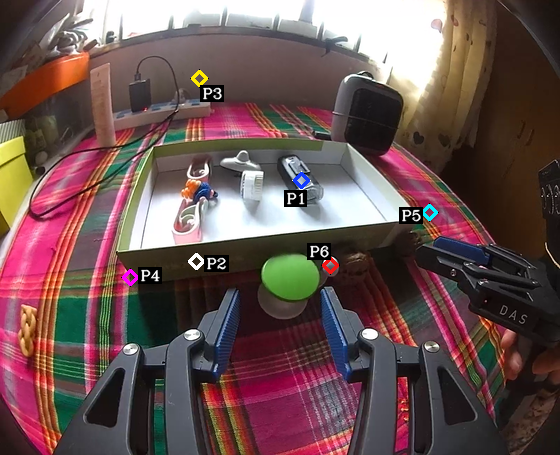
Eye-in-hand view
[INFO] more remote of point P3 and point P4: point P3
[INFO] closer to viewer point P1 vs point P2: point P2
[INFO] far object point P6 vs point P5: point P5
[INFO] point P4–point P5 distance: 13.8 inches
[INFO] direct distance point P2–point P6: 3.2 inches
